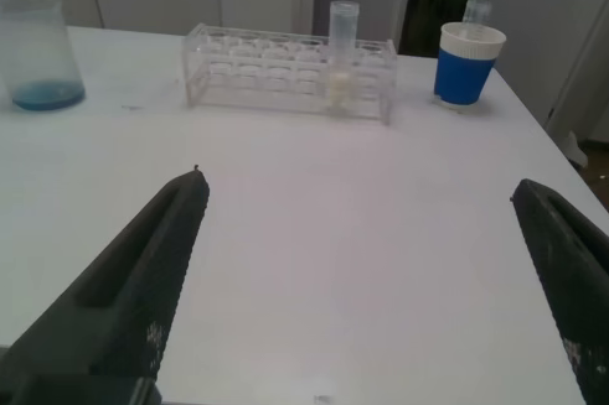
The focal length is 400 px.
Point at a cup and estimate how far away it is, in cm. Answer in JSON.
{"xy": [471, 47], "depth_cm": 46.2}
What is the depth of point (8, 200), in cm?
32.8
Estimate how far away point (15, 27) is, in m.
0.383
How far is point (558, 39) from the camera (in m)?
1.419
